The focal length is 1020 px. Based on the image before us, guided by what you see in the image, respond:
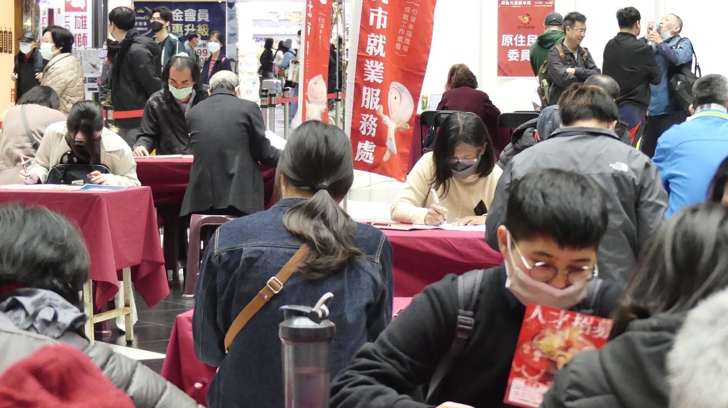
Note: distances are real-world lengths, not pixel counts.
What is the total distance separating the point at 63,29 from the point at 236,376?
7139mm

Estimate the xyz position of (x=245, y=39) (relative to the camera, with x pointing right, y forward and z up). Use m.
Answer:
(-2.48, 21.19, 3.43)

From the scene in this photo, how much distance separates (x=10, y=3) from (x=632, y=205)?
18.5 meters

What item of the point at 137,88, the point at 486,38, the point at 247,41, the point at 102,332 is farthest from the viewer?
the point at 247,41

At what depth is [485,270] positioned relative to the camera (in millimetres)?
2068

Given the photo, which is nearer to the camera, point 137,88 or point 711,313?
point 711,313

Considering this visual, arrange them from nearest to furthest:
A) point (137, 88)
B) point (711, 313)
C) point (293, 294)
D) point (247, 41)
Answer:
point (711, 313) → point (293, 294) → point (137, 88) → point (247, 41)

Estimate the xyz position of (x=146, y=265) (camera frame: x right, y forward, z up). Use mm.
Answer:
(-1307, 6116, -370)

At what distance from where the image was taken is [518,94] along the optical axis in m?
11.7

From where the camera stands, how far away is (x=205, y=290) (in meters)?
2.86

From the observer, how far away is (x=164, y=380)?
1.79 meters

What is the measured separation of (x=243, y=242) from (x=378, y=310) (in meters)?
0.42

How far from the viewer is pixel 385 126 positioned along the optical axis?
5.92 metres

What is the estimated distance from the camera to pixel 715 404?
0.98 metres

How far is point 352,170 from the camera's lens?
302 centimetres

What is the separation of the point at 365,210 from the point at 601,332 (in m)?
8.57

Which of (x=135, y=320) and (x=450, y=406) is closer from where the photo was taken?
(x=450, y=406)

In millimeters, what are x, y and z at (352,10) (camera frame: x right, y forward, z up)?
(-66, 5771, 1101)

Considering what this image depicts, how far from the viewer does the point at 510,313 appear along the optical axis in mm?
2008

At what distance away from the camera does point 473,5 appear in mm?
11562

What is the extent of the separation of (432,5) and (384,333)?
4.11 metres

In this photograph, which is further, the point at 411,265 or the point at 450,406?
the point at 411,265

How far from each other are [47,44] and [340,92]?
4.19 metres
